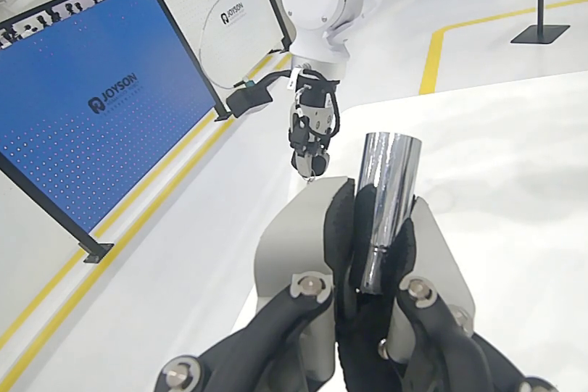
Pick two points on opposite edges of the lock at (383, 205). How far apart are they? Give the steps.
Real span ≈ 5.3 cm
Endpoints: (371, 293), (394, 133)
Apparent span = √((394 − 371)² + (293 − 133)²) = 162 px
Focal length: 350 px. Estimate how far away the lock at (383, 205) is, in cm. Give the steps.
Distance = focal length × real span ÷ apparent span = 350 × 5.3 ÷ 162 = 11.5 cm
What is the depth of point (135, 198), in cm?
234.1
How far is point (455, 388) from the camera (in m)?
0.068
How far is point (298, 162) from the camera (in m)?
0.520
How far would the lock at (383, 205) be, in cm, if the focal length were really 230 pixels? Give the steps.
Distance = focal length × real span ÷ apparent span = 230 × 5.3 ÷ 162 = 7.5 cm
